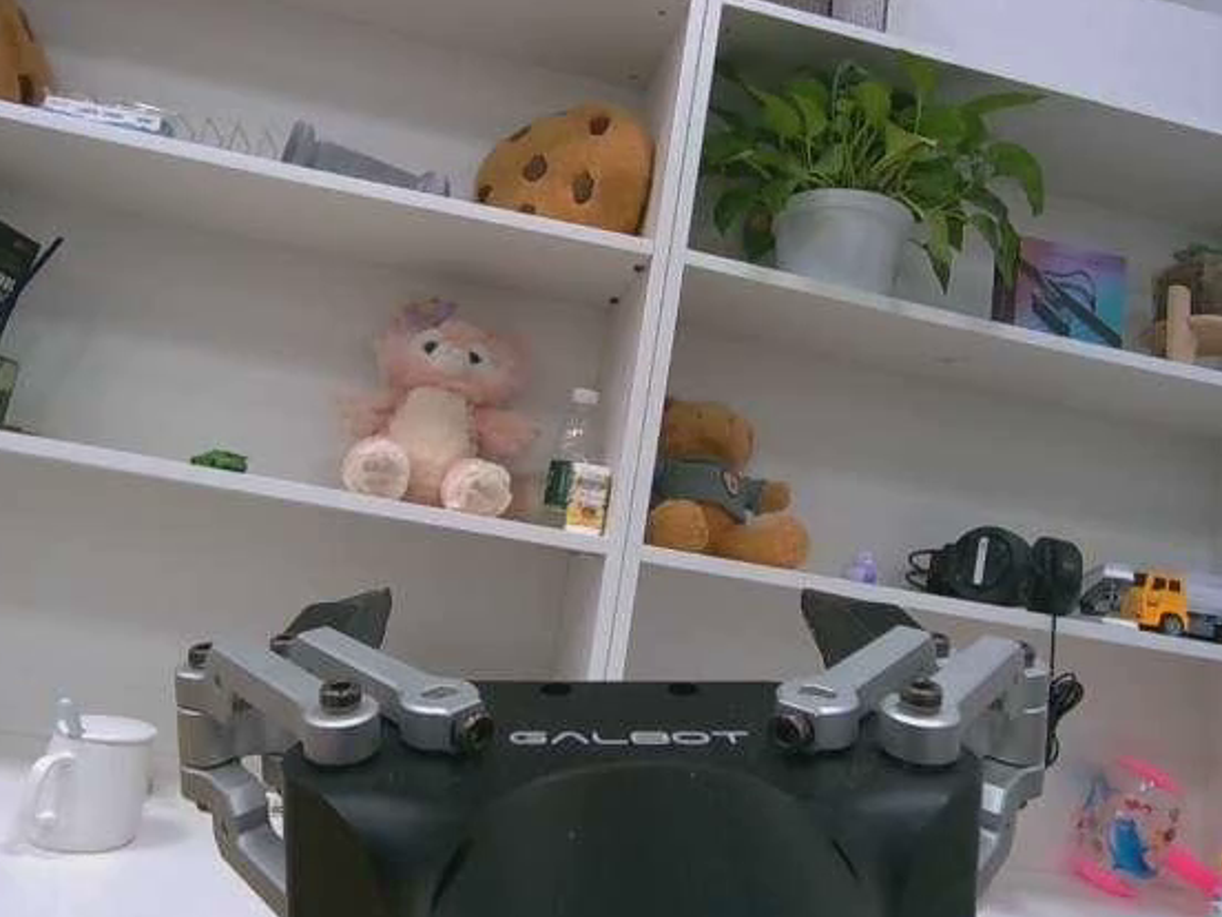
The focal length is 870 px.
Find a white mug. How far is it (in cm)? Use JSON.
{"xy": [87, 778], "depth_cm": 74.2}
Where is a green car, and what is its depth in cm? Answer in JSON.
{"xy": [218, 459], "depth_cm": 95.5}
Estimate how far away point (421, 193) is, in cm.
96.9
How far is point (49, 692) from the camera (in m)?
1.049
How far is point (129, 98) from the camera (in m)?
1.164
